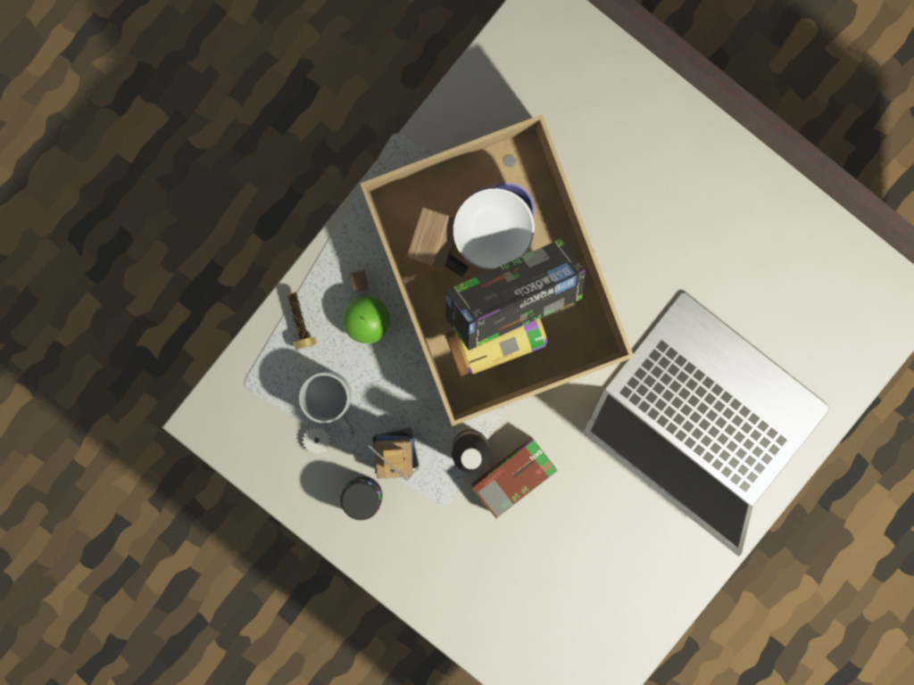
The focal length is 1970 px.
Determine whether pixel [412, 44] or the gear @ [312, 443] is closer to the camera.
gear @ [312, 443]

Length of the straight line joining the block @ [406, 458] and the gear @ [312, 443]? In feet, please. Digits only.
0.7

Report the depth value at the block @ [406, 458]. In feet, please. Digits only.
10.0

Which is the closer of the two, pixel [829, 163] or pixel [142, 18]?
pixel [829, 163]

